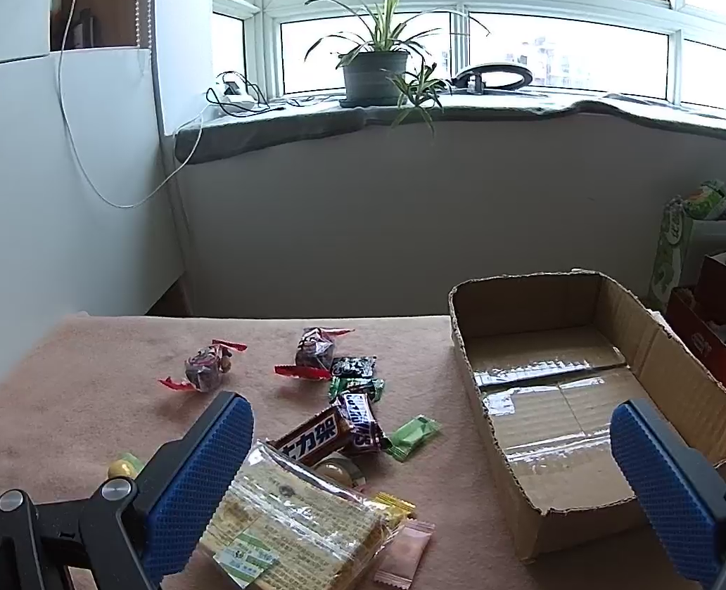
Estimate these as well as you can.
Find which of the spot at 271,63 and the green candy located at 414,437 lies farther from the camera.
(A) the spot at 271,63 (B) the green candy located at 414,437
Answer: A
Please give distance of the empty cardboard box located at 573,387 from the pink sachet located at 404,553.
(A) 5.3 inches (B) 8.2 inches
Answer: B
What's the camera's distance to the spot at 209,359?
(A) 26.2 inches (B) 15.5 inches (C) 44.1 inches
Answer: B
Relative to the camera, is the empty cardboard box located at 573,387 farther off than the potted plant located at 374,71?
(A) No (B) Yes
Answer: A
